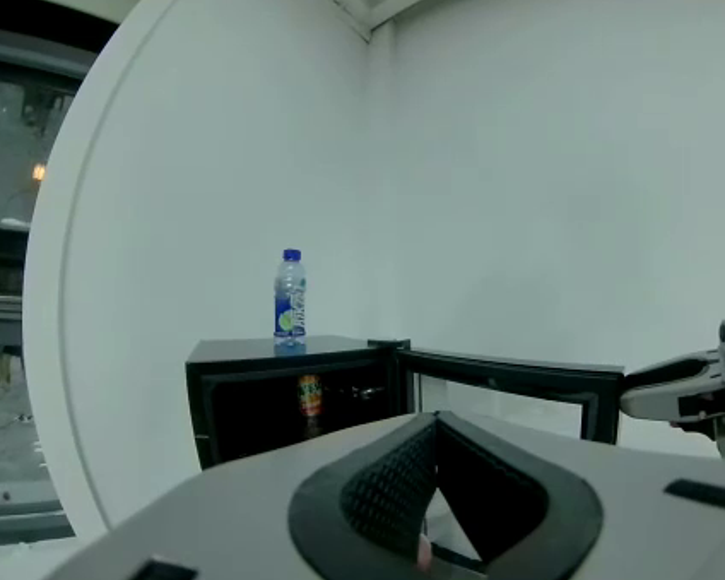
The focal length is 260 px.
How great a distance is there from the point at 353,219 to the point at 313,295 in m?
0.354

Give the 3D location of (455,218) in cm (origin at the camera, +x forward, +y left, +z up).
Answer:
(80.9, -30.8, 24.5)

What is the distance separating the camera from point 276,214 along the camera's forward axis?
0.825 m

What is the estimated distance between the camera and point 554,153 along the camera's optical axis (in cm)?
57.1

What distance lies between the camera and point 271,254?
0.811 meters

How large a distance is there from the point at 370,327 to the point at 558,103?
103.5 cm

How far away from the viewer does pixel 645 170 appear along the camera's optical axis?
0.385 meters

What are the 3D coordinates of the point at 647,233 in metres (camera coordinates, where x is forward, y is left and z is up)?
(0.398, -0.712, 0.144)

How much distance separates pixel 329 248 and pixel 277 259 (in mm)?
205

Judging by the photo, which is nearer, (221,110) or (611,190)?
(611,190)

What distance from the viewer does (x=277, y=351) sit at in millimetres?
472

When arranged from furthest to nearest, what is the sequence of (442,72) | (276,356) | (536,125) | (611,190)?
(442,72)
(536,125)
(611,190)
(276,356)

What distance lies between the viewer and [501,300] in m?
0.691

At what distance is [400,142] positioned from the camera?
0.997m

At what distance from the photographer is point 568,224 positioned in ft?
1.813

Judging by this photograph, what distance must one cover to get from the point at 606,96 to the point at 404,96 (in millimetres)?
837

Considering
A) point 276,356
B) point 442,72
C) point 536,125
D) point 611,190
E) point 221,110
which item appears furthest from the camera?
point 442,72

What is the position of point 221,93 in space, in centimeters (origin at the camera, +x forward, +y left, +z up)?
(67.9, 47.8, 60.1)

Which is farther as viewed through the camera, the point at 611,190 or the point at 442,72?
the point at 442,72

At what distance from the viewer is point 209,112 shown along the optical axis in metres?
0.662

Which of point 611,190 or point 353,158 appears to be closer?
point 611,190

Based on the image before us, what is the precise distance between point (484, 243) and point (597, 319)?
0.402 m

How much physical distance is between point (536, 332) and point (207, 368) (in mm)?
753
